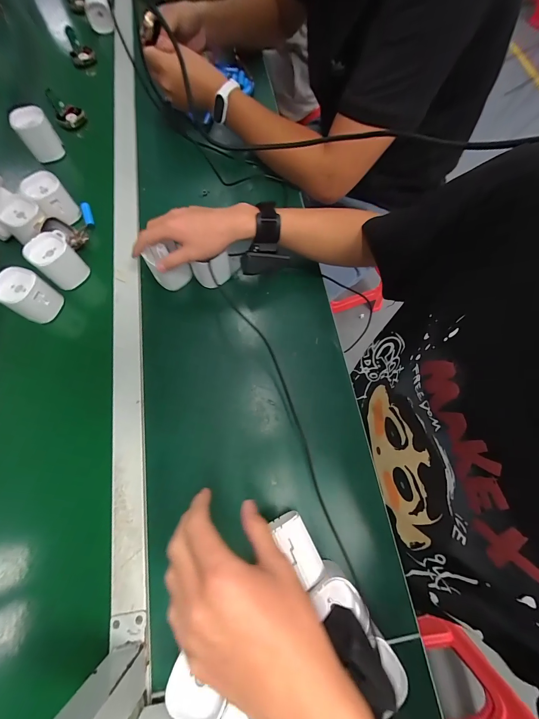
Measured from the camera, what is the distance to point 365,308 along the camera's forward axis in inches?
51.79

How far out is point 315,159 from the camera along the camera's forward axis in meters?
0.47

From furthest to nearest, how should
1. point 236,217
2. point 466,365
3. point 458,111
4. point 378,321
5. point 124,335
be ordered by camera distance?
point 378,321, point 458,111, point 124,335, point 236,217, point 466,365

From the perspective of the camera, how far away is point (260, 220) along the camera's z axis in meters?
0.39

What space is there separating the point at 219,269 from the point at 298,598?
1.414ft

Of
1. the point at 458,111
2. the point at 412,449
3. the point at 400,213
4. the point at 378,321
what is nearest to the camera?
the point at 412,449

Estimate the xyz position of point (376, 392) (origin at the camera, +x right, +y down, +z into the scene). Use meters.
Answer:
(0.139, 0.043, 0.385)

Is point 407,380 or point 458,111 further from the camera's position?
point 458,111

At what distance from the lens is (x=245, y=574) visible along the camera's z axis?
7.21 inches

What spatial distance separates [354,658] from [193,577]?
0.12 meters

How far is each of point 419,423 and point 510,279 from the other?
142 mm

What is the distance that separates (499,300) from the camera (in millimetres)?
210

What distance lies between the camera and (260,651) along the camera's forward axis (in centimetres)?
16.9

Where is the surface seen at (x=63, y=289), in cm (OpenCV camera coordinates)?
(-33.3, -11.4, 47.7)

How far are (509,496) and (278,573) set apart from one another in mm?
163

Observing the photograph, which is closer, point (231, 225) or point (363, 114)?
point (231, 225)

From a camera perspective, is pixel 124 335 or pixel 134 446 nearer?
pixel 134 446

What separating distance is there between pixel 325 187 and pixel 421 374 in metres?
0.42

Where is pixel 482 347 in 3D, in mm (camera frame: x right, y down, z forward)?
(158, -9, 218)

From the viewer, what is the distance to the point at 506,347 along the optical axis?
203 mm

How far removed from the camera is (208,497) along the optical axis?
0.24 m

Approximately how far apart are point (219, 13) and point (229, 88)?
202 mm

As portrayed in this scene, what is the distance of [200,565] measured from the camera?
0.18m
